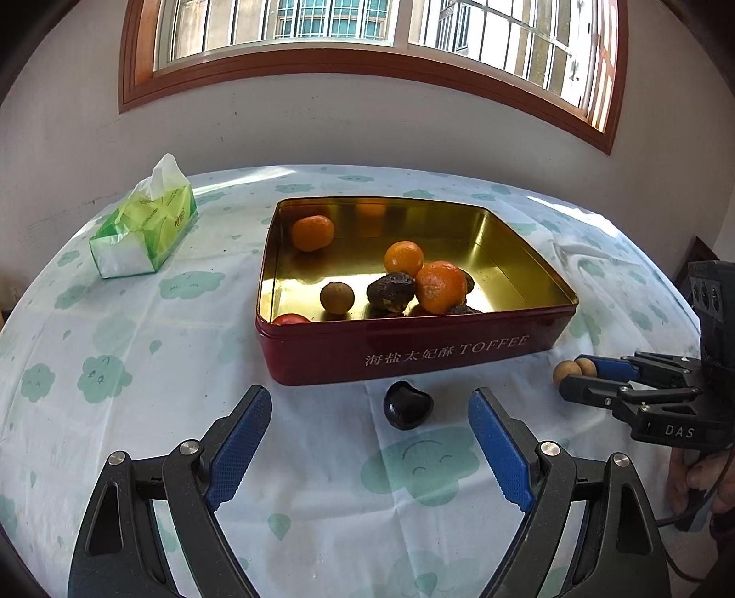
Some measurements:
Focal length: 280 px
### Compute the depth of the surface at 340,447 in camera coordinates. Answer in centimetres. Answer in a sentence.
In this image, the depth of the surface at 340,447 is roughly 14.0 cm.

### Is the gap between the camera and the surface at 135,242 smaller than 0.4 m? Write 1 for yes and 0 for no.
1

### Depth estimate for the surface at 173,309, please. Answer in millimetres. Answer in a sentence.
The camera is separated from the surface at 173,309 by 199 mm.

